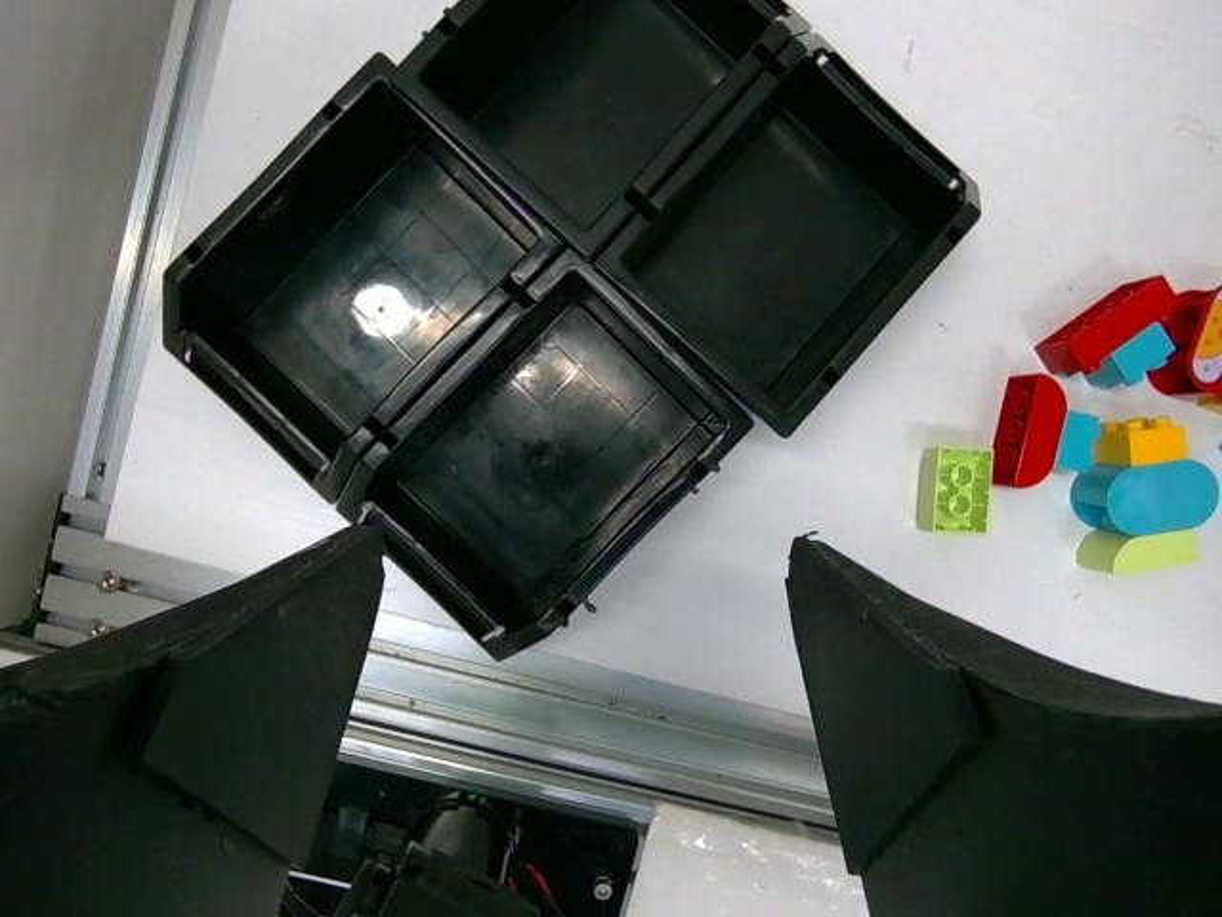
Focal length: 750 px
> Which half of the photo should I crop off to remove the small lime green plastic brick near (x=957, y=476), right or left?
right
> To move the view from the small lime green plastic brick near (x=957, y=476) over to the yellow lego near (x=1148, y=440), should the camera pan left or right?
right
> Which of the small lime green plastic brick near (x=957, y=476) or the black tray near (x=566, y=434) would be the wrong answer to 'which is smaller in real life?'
the black tray
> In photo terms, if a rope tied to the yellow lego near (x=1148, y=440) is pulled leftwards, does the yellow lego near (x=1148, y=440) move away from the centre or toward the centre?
toward the centre
